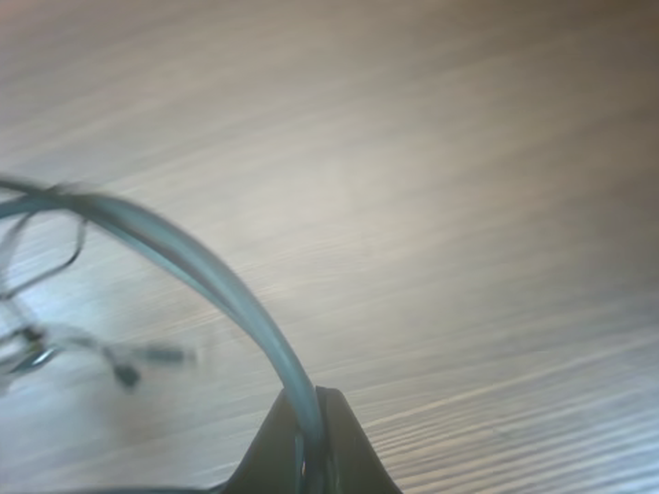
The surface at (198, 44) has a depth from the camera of 41 cm.
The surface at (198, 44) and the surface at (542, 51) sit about 31 cm from each other.
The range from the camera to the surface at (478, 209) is 37 cm.
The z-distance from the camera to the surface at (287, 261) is 38 cm.
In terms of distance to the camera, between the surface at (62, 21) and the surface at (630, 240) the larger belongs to the surface at (62, 21).
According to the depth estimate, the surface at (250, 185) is 39 cm from the camera.
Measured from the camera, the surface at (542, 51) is 38 cm away.
